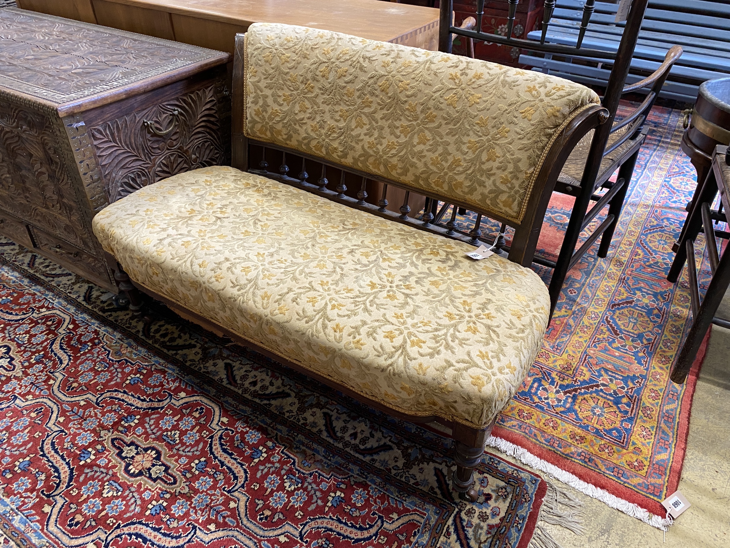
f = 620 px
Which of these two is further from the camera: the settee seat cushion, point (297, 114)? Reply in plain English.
My answer is point (297, 114).
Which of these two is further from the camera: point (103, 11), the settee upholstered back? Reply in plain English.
My answer is point (103, 11).
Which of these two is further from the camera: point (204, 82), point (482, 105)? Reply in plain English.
My answer is point (204, 82).
